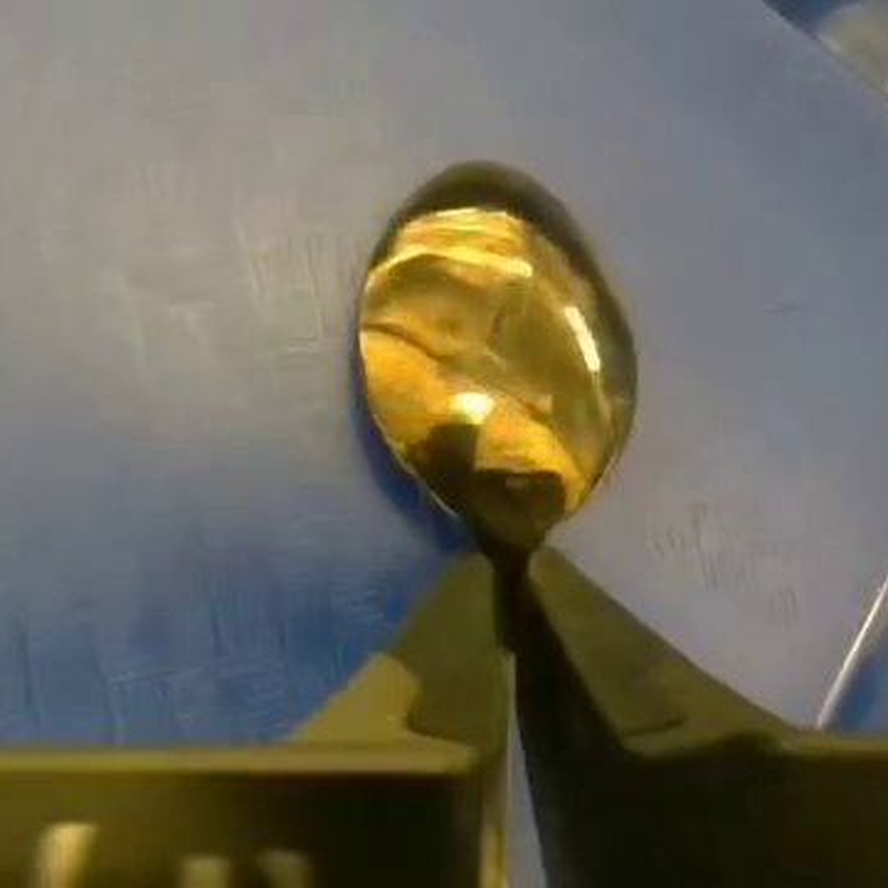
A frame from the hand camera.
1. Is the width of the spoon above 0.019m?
yes
